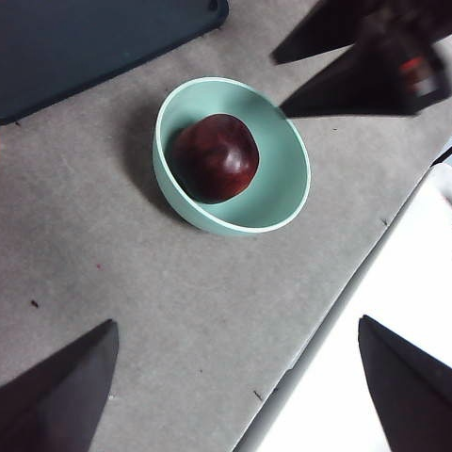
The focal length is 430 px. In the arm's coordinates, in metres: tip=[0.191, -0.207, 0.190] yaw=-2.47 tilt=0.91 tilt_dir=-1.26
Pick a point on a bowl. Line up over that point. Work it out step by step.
Bowl: at (284, 193)
Spot straight below the gripper: (125, 392)
Error right in the image: about 0.100 m
Error up in the image: about 0.147 m
Image right, in the arm's axes = (cos(yaw), sin(yaw)) = (cos(-2.47), sin(-2.47)) = (-0.783, -0.622)
Image up, in the arm's axes = (-sin(yaw), cos(yaw)) = (0.622, -0.783)
Move = error right * image right + error up * image up = 0.100 * (-0.783, -0.622) + 0.147 * (0.622, -0.783) = (0.013, -0.177) m
Goal = tip + move = (0.191, -0.207) + (0.013, -0.177) = (0.204, -0.384) m
Distance to move = sqrt(0.013^2 + (-0.177)^2) = 0.177 m
Already lined up (within 0.02 m)? 0.177 >= 0.02, so no
